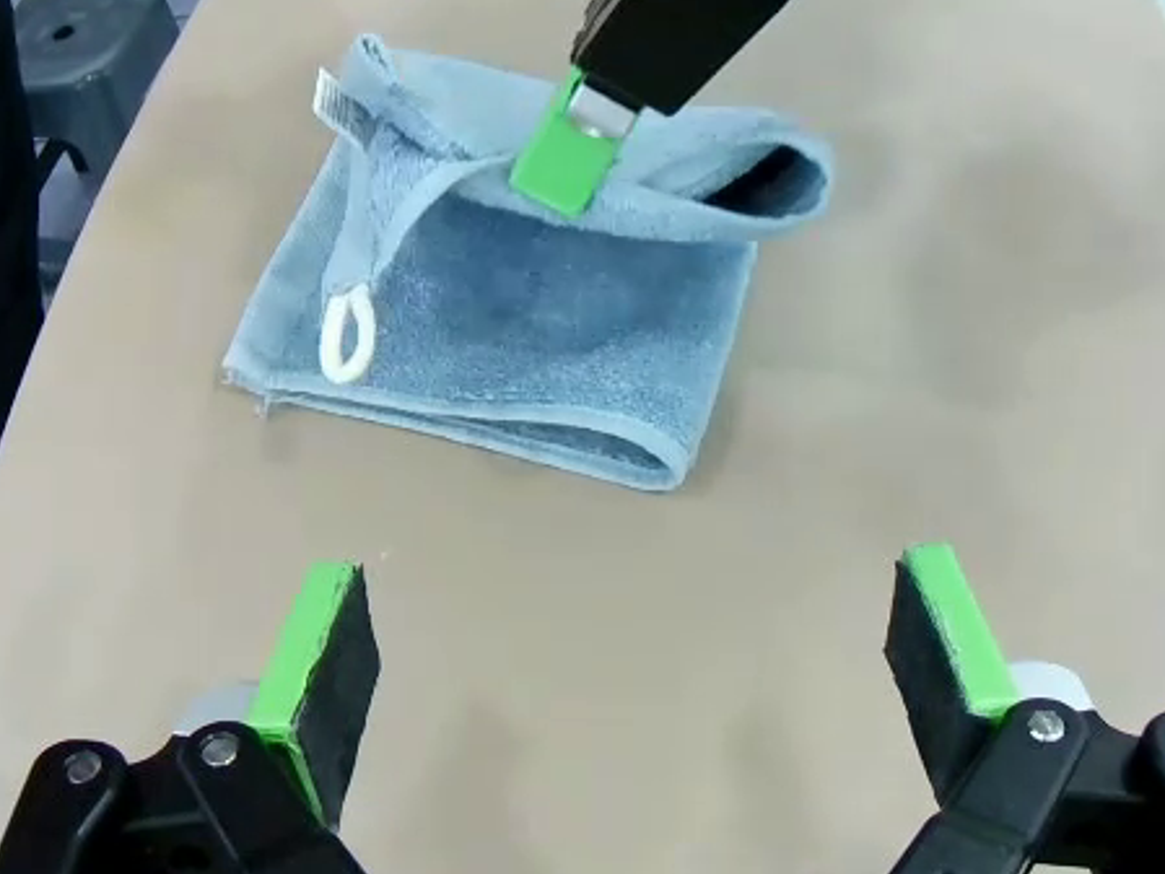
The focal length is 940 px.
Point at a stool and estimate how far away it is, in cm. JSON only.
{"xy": [94, 45], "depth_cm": 111.4}
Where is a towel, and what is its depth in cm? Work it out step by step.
Pixel: (504, 307)
Edges: (302, 208), (741, 309)
Size in the image = √((741 − 302)² + (309 − 208)²) = 450 px
True size ≈ 18.1 cm
Depth = focal length × true size ÷ size in the image = 940 × 18.1 ÷ 450 = 37.8 cm
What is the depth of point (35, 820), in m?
0.074
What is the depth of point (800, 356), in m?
0.350
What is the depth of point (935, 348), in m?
0.359
